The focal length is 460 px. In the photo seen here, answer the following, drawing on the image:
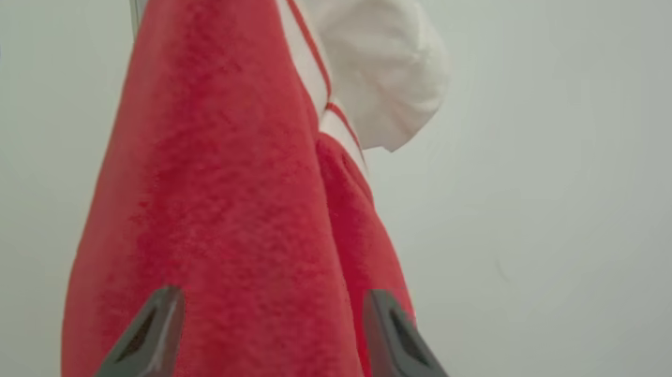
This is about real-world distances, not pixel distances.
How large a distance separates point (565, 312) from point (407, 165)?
0.910 ft

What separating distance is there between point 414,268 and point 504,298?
0.133 metres

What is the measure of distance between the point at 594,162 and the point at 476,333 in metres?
0.267

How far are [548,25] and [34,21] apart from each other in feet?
2.075

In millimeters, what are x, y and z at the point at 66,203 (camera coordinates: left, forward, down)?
(438, 692, 19)

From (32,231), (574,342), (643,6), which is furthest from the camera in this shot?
(32,231)

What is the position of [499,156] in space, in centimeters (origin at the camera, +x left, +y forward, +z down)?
(-19.3, 58.9, -3.6)

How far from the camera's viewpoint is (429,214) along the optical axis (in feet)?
2.163

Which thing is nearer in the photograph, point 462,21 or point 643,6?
point 643,6

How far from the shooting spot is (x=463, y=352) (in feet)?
2.152

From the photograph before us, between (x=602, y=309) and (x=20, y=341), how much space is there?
2.668 ft

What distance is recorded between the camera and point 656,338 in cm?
50.5

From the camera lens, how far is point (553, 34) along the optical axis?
538 millimetres

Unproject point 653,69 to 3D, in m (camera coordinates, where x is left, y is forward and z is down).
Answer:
(-0.300, 0.486, -0.111)

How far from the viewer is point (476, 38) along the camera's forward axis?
1.930 feet

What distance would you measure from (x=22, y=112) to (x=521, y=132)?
2.121 ft

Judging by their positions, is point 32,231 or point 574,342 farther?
point 32,231

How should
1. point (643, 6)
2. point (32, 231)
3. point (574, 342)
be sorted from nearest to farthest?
point (643, 6)
point (574, 342)
point (32, 231)

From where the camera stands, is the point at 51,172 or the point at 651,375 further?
the point at 51,172

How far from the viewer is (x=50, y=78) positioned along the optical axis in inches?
24.37

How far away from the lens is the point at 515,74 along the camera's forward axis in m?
0.565

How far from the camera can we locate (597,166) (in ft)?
1.721

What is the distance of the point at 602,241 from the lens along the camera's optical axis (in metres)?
0.530
